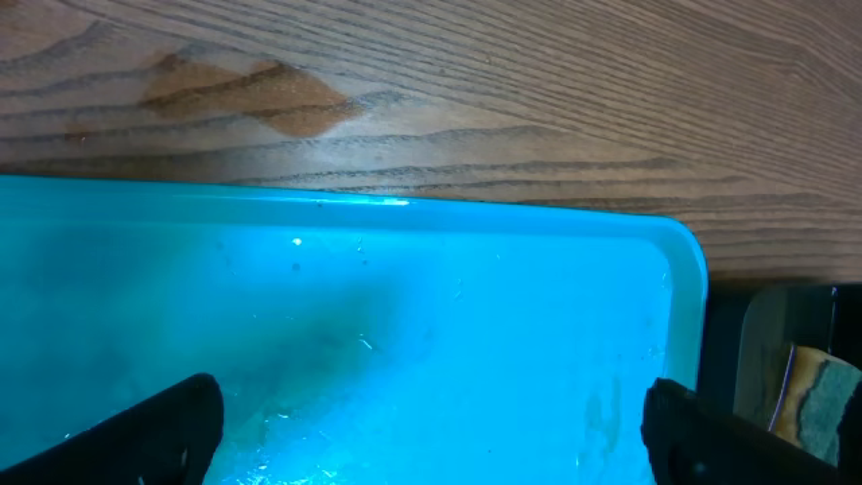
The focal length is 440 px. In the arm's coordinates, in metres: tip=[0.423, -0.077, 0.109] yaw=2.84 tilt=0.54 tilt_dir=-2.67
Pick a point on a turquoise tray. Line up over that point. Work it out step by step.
Turquoise tray: at (435, 338)
Where the gripper would land: (332, 296)
Error right in the picture ≈ 0.052 m
Error up in the picture ≈ -0.026 m
Picture right, in the arm's axes = (cos(yaw), sin(yaw)) = (cos(2.84), sin(2.84)) = (-0.955, 0.297)
Picture up, in the arm's axes = (-sin(yaw), cos(yaw)) = (-0.297, -0.955)
Move = error right × picture right + error up × picture up = 0.052 × (-0.955, 0.297) + (-0.026) × (-0.297, -0.955) = (-0.042, 0.040) m
Goal = tip + move = (0.423, -0.077) + (-0.042, 0.040) = (0.381, -0.037) m
Distance to move = √((-0.042)² + 0.040²) = 0.058 m
Lined up before moving (within 0.02 m)? 0.058 ≥ 0.02, so no
